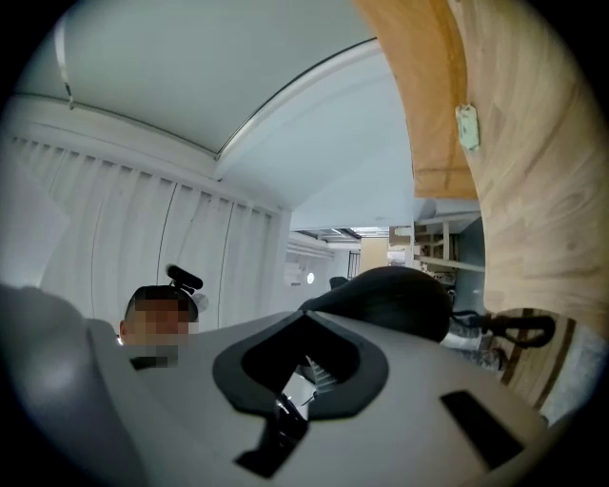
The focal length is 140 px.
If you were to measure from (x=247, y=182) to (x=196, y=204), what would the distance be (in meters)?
0.664

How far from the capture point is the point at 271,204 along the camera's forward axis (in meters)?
1.973

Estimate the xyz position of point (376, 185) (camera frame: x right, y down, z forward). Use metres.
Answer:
(0.653, -0.487, 1.178)

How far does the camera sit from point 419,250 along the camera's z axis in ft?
5.769

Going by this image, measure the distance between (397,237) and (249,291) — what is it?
2.455 m

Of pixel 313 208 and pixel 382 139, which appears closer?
pixel 382 139

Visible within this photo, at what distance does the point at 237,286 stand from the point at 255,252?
541 millimetres

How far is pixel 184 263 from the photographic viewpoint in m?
1.282

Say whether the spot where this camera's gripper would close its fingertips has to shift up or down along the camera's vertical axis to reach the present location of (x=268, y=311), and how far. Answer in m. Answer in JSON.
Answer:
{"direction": "down", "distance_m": 1.000}

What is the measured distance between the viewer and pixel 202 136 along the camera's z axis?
947mm

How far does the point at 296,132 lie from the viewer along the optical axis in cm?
75.2

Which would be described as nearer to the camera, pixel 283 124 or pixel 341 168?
pixel 283 124

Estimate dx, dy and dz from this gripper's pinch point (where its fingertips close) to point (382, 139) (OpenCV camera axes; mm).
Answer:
(466, -646, 578)

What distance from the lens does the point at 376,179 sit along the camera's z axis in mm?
1088

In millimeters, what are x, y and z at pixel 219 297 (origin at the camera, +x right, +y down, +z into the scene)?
(-1070, 728, 1572)

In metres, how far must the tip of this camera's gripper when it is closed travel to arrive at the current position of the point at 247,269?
1.999

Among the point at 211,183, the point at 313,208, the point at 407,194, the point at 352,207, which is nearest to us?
the point at 407,194

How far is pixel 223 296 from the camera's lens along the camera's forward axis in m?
1.606

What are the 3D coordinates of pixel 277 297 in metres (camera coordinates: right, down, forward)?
(-0.399, 0.852, 1.998)

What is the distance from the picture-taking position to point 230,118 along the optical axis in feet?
2.593

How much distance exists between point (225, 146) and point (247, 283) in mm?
1692

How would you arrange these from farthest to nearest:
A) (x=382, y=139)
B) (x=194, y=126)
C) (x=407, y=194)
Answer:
(x=407, y=194) > (x=194, y=126) > (x=382, y=139)

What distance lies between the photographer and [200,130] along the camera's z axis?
877 millimetres

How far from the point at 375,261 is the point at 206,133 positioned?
337.7 cm

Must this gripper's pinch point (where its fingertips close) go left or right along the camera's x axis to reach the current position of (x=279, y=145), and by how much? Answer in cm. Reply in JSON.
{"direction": "left", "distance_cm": 16.7}

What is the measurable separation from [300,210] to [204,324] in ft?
6.619

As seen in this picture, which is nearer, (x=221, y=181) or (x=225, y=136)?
(x=225, y=136)
